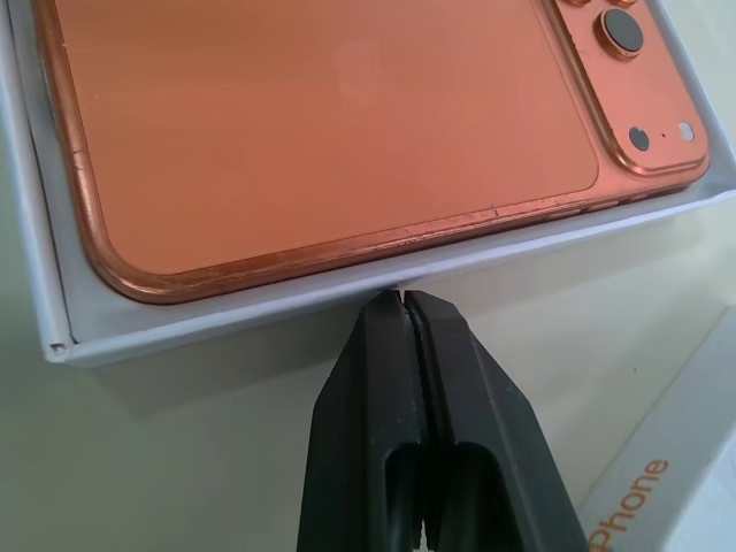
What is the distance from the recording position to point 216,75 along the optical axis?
88mm

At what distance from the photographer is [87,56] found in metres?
0.08

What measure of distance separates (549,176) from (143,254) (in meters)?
0.09

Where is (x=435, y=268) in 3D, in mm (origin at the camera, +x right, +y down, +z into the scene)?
(15, -1, 95)

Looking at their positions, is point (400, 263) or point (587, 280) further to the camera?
point (587, 280)

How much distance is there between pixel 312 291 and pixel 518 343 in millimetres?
64

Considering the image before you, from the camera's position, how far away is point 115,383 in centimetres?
8.8

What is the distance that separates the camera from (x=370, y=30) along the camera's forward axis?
0.338 feet

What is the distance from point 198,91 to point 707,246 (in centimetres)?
17.8

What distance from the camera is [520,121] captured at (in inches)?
4.49

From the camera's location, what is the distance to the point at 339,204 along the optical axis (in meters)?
0.09

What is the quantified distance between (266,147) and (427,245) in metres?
0.04

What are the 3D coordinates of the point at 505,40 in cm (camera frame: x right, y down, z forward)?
(3.8, -6.2, 11.9)

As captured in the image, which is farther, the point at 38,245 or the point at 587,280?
the point at 587,280

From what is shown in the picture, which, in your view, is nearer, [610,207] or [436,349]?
[436,349]

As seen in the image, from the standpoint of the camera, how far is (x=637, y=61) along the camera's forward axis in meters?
0.14

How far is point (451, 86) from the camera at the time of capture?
108mm

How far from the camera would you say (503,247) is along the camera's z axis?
104mm

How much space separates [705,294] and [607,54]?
8.9cm

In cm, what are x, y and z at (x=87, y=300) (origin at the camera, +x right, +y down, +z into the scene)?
(-4.6, 0.4, 7.6)

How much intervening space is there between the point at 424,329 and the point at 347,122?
0.05 meters
